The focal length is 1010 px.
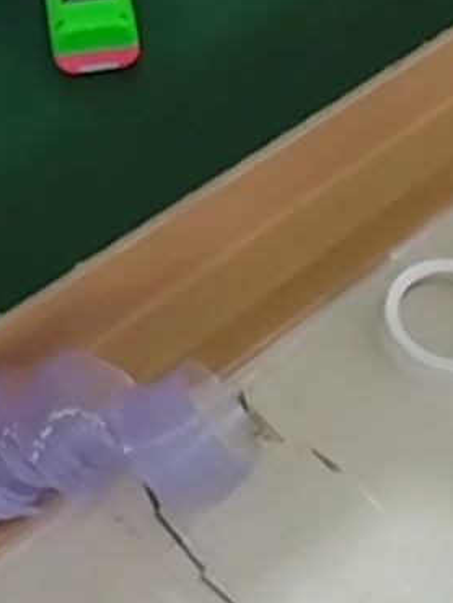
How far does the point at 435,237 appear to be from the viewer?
1.426ft

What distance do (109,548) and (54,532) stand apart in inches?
0.82

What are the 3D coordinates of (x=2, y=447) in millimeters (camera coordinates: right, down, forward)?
(-74, 48, 333)

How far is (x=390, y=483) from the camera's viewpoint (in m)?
0.373

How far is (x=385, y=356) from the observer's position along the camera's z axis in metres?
0.403

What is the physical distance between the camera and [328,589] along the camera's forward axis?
0.351 metres

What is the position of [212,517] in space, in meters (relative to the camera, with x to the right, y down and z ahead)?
(-0.005, 0.079, 0.366)

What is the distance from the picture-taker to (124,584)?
1.154ft

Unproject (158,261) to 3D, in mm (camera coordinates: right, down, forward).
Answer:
(-25, -15, 378)

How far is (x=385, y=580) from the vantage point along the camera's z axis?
1.156ft

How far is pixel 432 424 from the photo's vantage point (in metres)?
0.387

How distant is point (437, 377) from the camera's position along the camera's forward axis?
15.72 inches

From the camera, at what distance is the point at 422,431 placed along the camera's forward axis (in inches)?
15.16
